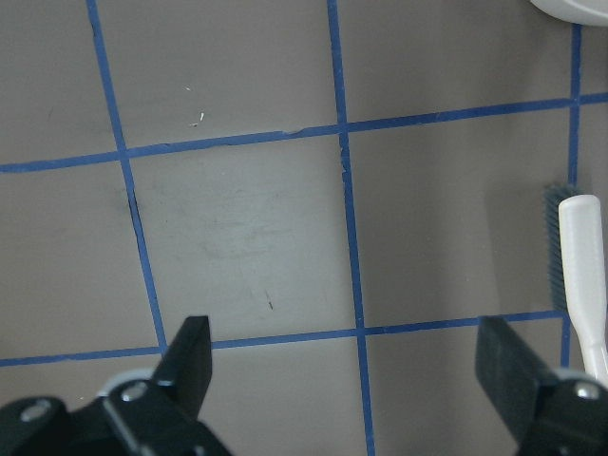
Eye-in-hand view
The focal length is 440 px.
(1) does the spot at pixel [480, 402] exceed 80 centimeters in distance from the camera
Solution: no
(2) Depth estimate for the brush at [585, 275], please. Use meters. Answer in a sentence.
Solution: Along the camera's viewing axis, the brush at [585, 275] is 0.431 meters out.
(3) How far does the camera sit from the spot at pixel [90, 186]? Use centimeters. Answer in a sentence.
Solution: The z-distance from the camera to the spot at pixel [90, 186] is 47.9 centimeters.
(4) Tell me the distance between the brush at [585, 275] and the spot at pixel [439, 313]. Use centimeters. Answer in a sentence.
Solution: Taking depth into account, the brush at [585, 275] and the spot at pixel [439, 313] are 14.9 centimeters apart.
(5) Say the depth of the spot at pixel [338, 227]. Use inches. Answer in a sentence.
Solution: From where the picture was taken, the spot at pixel [338, 227] is about 18.9 inches away.
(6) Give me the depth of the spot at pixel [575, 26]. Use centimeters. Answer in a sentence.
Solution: The z-distance from the camera to the spot at pixel [575, 26] is 43.0 centimeters.
